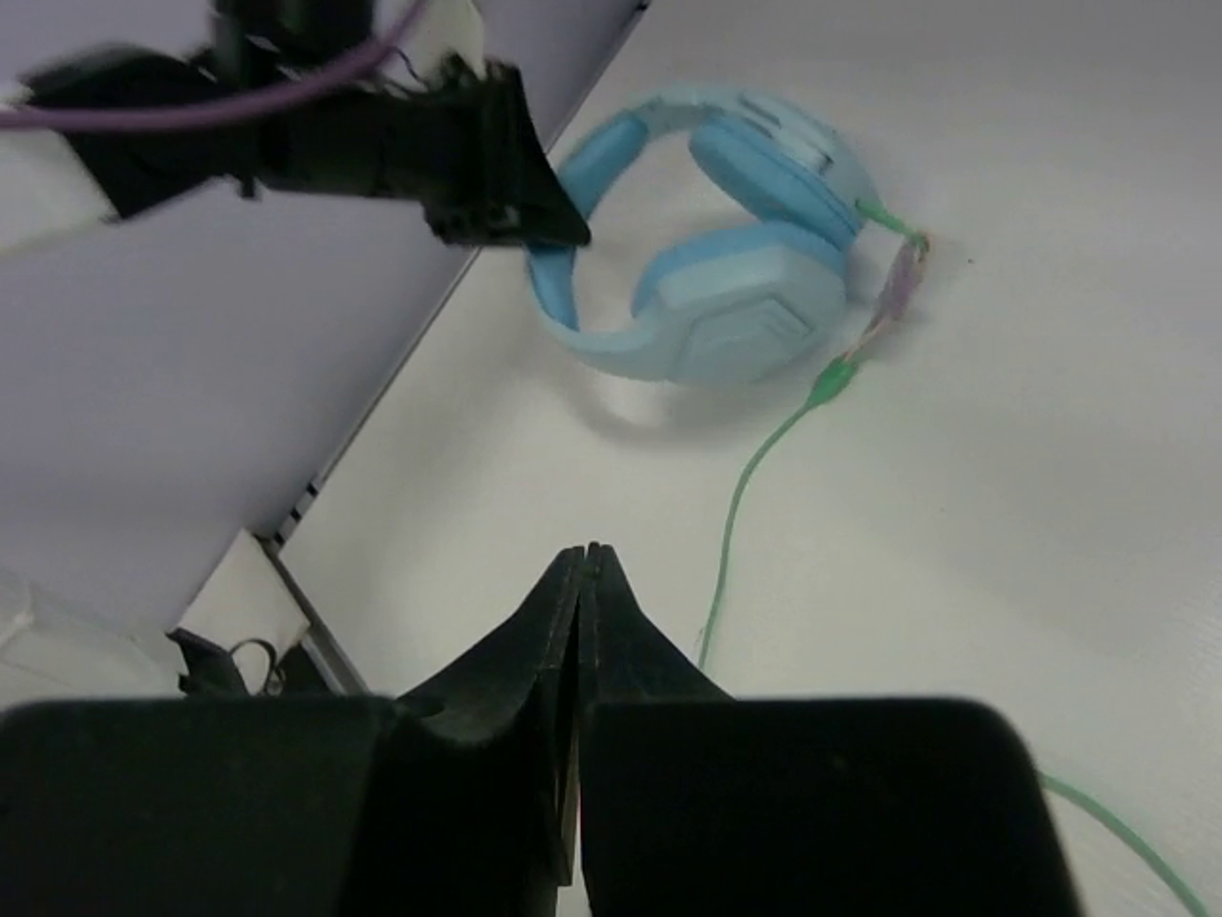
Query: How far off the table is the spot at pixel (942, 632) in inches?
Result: 0.0
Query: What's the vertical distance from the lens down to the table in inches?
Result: 15.2
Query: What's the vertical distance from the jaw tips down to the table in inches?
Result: 10.7
